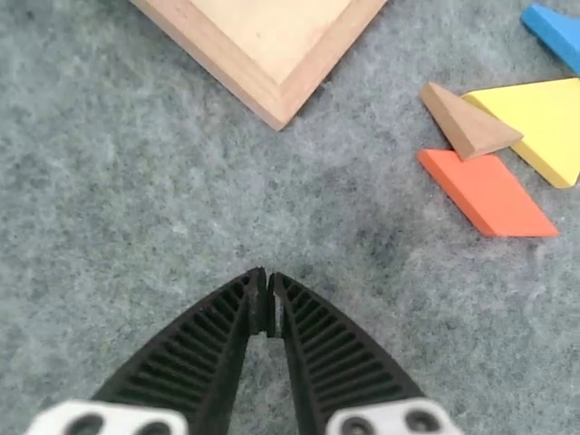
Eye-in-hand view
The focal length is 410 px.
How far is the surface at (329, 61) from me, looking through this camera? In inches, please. The estimated depth of the surface at (329, 61) from the camera is 5.8 in.
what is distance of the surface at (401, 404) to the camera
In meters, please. The range from the camera to the surface at (401, 404) is 0.078 m.
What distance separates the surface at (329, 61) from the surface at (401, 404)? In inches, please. The surface at (329, 61) and the surface at (401, 404) are 4.5 in apart.
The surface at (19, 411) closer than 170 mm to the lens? yes
